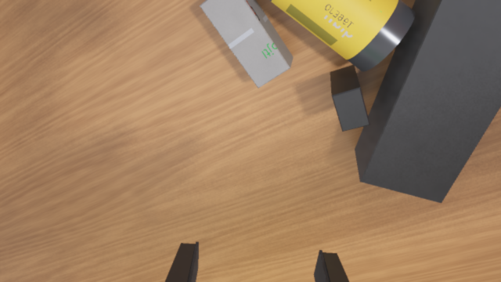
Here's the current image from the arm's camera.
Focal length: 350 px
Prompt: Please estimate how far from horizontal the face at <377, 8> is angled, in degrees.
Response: 32°

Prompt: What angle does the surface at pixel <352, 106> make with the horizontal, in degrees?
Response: 0°

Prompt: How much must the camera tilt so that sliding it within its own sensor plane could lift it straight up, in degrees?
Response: 60°

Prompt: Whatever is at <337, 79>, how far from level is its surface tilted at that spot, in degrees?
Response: 90°

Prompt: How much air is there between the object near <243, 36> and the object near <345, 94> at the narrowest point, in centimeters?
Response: 3.3 centimetres

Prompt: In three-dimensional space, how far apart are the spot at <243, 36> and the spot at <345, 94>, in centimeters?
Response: 8.6 centimetres

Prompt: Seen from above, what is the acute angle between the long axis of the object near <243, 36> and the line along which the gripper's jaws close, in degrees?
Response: 49°

